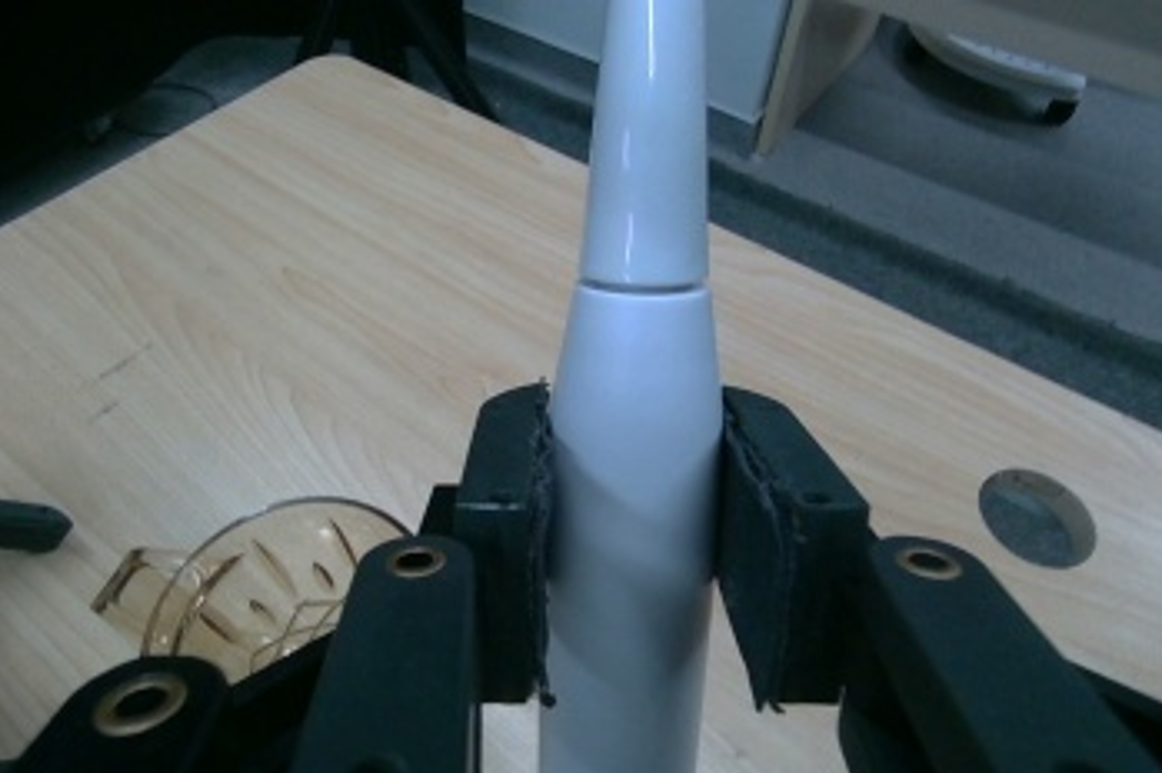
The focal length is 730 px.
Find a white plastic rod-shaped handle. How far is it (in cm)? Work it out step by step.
Position in the image: (637, 391)
Edges: (554, 397), (720, 402)
Apparent size = sqrt((720 - 554)**2 + (402 - 397)**2) = 166 px
Real size ~ 2.1 cm
Depth = focal length * real size / apparent size = 730 * 2.1 / 166 = 9.2 cm
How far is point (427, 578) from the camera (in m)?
0.07
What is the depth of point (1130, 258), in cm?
125.9
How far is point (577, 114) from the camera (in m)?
1.49
